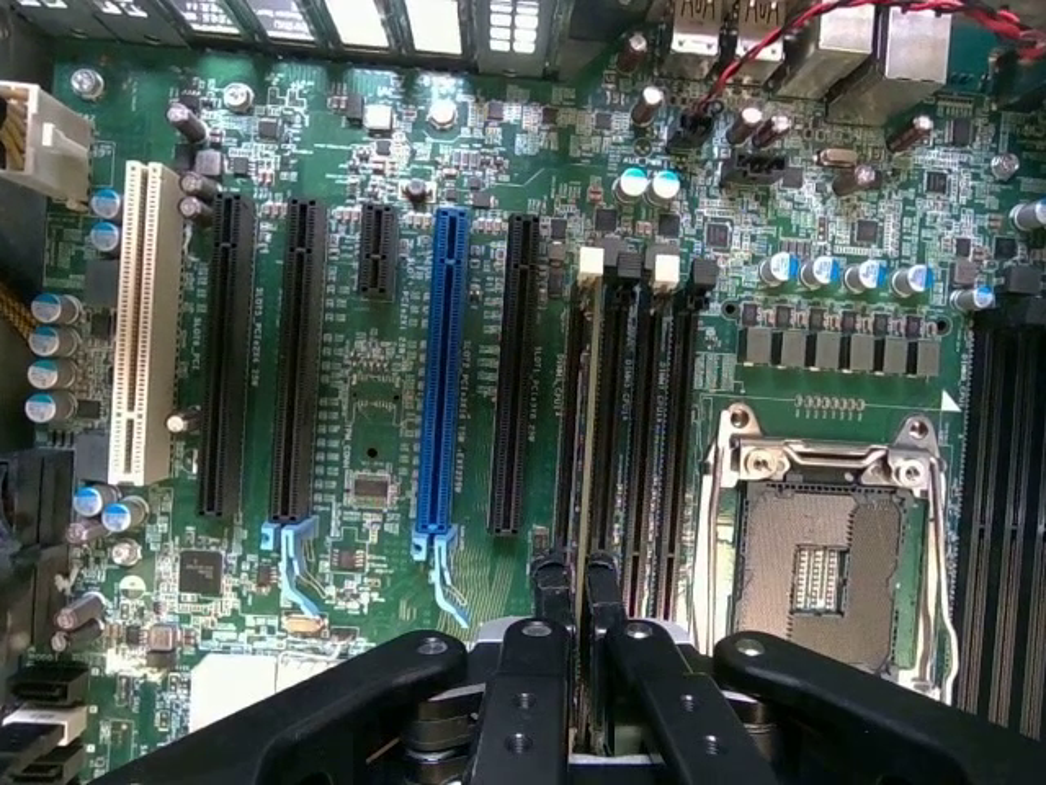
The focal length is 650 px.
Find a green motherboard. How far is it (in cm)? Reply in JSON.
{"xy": [366, 411], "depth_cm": 18.7}
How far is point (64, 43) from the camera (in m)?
0.180
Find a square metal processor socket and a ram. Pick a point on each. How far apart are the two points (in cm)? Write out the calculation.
Square metal processor socket: pixel (826, 555), depth ≈ 19.2 cm
Ram: pixel (584, 411), depth ≈ 18.8 cm
Gap across the image ≈ 8.5 cm
Depth gap = 19.2 − 18.8 = 0.4 cm
Total distance = √(gap across the image² + depth gap²) = √(8.5² + 0.4²) = 8.5 cm
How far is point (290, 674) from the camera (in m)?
0.182
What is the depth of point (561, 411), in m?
0.189
